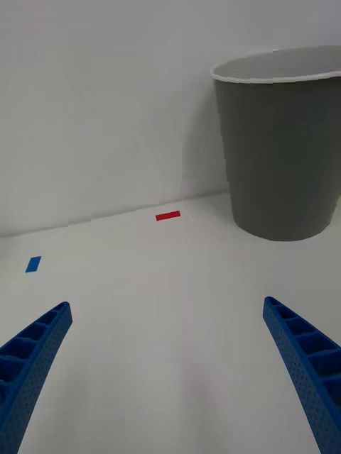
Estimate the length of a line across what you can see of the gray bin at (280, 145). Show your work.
True size: about 28.9 cm
Edges: (275, 50), (290, 240)
Size in pixels = sqrt((290 - 275)^2 + (240 - 50)^2) = 191 px
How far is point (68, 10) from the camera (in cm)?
36.1
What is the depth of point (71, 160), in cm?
47.5
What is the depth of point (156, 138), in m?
0.476
